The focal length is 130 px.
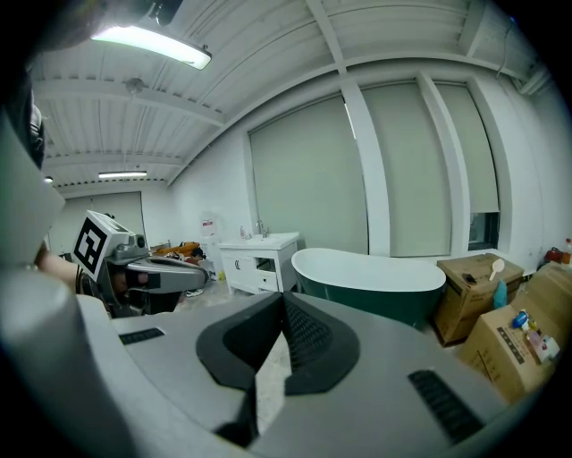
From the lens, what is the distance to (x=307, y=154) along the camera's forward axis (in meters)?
1.613

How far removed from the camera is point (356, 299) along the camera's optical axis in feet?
2.501

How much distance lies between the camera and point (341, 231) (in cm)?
154.9

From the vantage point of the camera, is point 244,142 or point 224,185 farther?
point 224,185

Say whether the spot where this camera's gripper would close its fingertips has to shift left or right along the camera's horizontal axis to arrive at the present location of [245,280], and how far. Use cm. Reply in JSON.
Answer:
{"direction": "left", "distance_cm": 50.8}

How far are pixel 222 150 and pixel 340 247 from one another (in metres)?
2.528

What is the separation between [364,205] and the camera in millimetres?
1384

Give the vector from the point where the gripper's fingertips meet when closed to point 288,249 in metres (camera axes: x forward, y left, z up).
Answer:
(1.370, -0.027, -0.194)

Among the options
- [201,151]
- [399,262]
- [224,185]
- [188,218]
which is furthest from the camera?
[188,218]

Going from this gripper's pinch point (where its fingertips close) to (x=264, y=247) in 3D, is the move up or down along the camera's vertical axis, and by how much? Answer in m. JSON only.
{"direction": "down", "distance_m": 0.155}

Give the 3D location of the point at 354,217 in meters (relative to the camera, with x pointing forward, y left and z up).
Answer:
(1.458, -0.786, 0.105)

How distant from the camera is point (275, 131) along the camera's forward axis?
1771 mm

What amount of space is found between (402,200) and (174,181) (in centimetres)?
548.7

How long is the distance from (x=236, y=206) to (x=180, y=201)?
2624mm

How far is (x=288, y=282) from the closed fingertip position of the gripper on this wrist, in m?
1.464

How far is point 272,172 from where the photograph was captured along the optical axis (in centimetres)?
190.6

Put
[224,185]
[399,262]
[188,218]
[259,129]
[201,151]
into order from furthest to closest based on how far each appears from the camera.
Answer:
1. [188,218]
2. [201,151]
3. [224,185]
4. [259,129]
5. [399,262]

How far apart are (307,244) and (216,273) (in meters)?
1.805

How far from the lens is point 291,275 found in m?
1.534

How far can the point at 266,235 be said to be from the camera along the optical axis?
188.7 cm

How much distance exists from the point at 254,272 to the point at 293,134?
1.869 metres

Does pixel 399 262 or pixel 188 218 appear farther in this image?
pixel 188 218

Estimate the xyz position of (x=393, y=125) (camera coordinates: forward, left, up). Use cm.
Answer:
(105.8, -120.9, 114.2)

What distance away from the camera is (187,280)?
0.141 metres

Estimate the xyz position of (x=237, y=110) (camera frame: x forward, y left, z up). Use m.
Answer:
(1.619, 0.755, 1.791)

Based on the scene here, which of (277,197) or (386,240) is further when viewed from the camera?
(277,197)

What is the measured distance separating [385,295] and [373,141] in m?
1.405
